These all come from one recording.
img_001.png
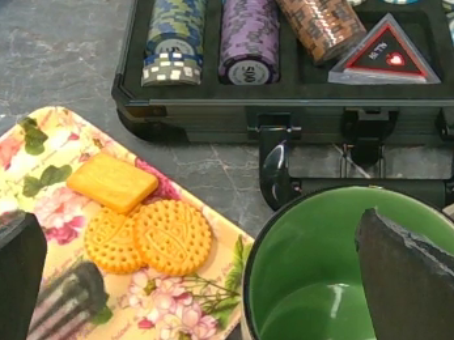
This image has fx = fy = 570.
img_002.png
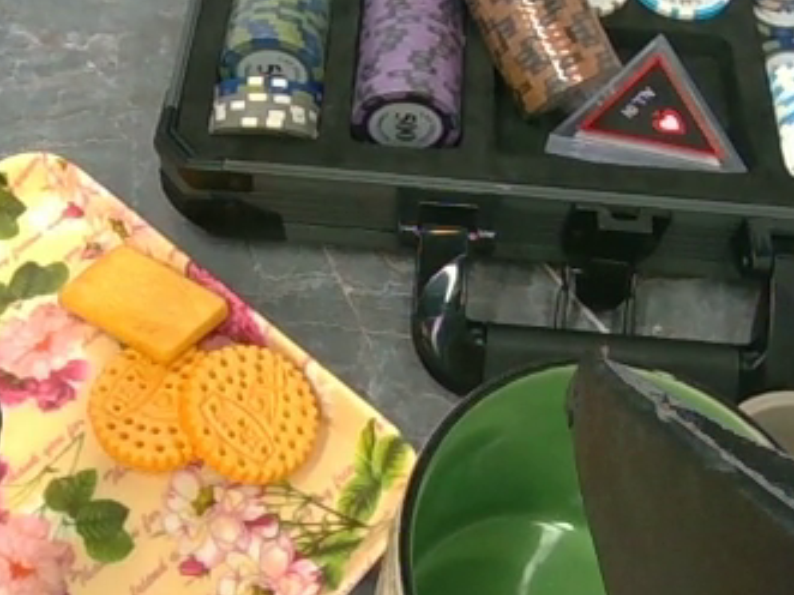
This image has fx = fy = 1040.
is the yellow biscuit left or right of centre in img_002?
left
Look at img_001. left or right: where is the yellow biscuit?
left
